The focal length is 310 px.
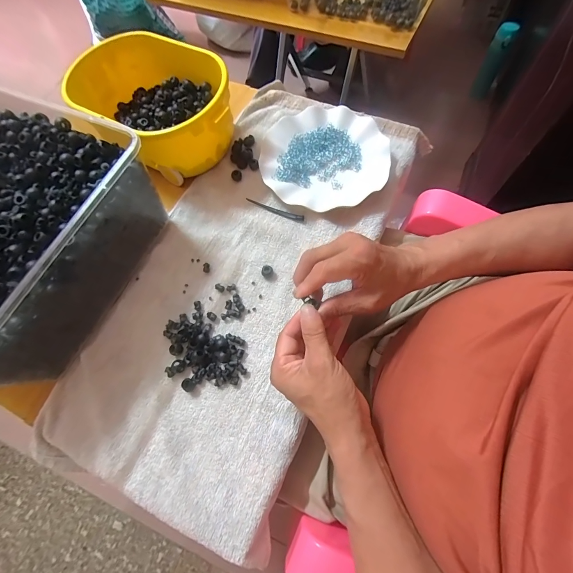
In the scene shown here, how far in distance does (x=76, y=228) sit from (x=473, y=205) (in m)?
0.486

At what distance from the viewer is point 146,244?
41.3cm

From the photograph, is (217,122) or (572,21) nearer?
(217,122)

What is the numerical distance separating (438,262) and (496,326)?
0.283 feet

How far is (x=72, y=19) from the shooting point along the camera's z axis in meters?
1.816

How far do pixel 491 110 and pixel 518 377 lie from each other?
1344mm

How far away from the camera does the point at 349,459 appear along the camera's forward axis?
0.265m

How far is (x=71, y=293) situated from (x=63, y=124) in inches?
7.67

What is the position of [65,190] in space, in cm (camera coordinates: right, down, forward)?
(-23.4, -10.2, 32.7)

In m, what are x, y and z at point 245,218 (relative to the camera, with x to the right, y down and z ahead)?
(-0.058, -0.096, 0.435)

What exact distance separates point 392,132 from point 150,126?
1.193 feet

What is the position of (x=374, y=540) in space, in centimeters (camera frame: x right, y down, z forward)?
(7.1, 20.6, 25.0)

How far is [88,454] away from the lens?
1.133 feet

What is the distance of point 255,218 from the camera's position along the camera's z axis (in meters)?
0.438

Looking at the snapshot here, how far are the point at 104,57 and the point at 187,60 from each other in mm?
129

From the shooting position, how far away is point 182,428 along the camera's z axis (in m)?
0.349

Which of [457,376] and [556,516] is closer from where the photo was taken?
[556,516]

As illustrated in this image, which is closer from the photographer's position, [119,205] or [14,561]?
[119,205]

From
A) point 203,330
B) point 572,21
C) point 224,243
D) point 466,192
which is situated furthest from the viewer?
point 466,192

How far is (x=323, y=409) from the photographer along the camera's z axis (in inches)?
10.76

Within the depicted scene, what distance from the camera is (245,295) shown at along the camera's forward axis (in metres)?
0.401

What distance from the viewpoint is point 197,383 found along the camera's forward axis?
361 mm

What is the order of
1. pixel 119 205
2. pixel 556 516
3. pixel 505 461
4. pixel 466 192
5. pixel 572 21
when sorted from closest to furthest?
1. pixel 556 516
2. pixel 505 461
3. pixel 119 205
4. pixel 572 21
5. pixel 466 192
